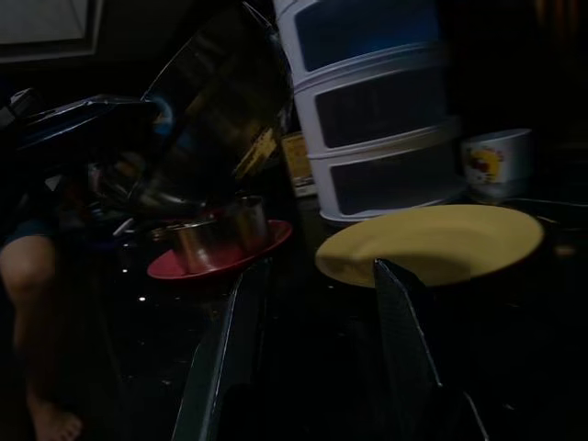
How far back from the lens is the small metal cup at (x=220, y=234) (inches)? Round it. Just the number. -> 19
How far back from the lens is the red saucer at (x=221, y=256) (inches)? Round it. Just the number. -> 19
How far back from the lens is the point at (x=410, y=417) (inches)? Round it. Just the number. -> 3
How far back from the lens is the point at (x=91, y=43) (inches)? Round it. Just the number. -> 44
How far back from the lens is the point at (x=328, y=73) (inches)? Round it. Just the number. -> 19
